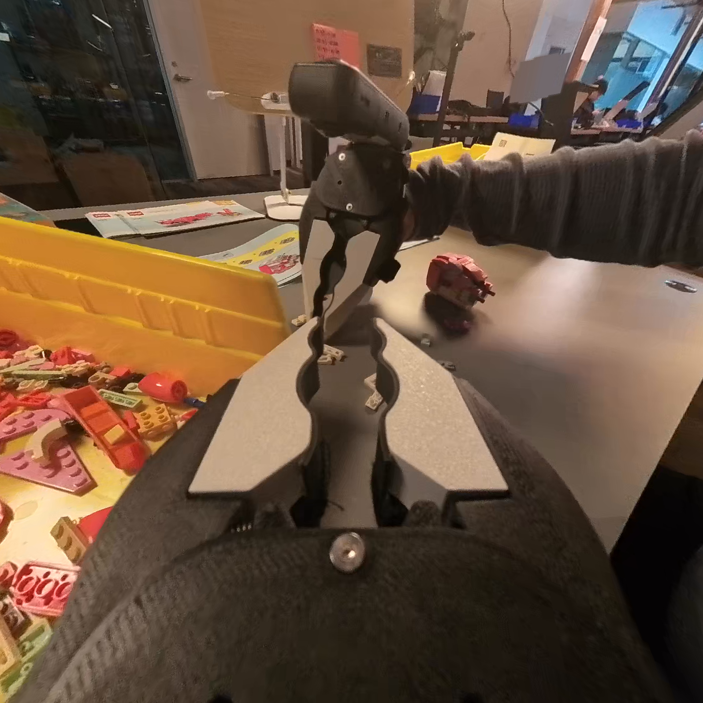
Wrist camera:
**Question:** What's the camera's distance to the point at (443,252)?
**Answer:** 0.462 meters

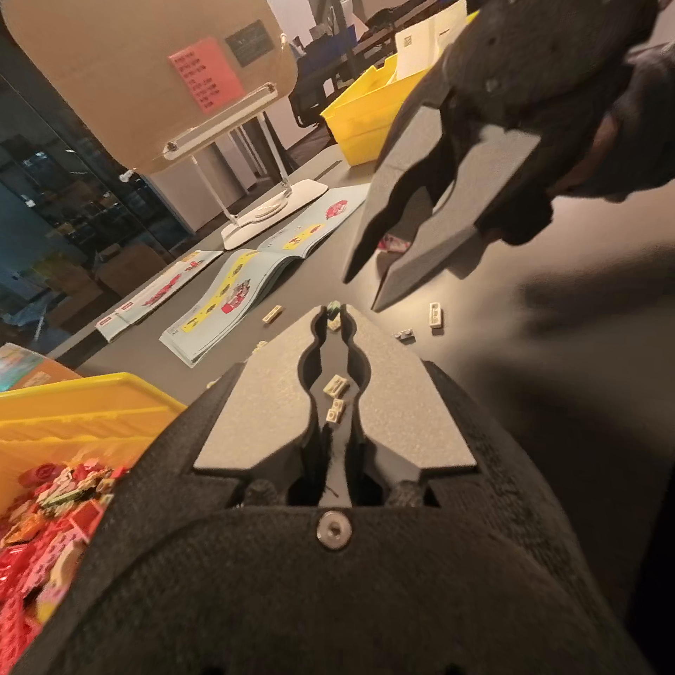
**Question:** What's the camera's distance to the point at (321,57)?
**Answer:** 1.895 meters

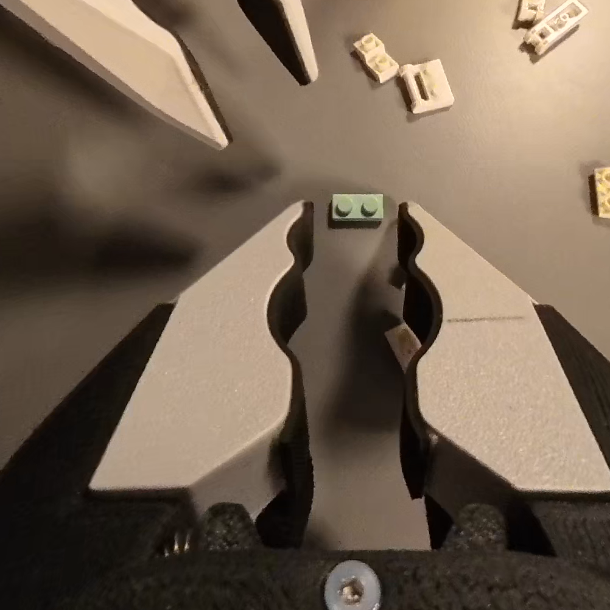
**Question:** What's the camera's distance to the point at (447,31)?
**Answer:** 0.157 meters

